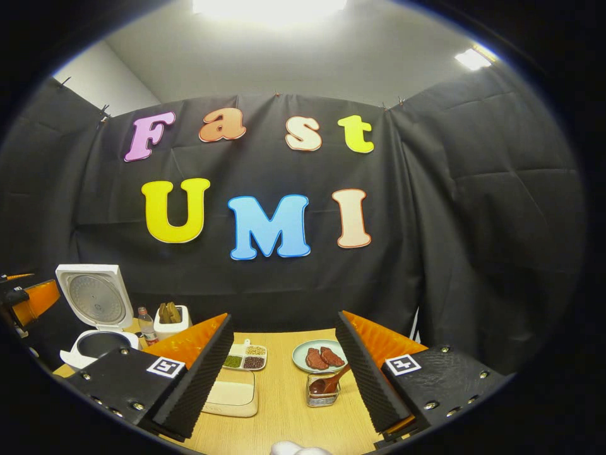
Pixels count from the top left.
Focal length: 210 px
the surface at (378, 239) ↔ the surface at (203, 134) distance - 106.1 centimeters
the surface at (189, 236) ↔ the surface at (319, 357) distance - 74.5 centimeters
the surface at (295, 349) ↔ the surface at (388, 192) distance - 94.2 centimeters
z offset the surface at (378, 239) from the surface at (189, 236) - 18.4 centimeters
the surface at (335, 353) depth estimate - 56.6 centimeters
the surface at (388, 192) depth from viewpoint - 101.8 centimeters
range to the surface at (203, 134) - 84.0 centimeters
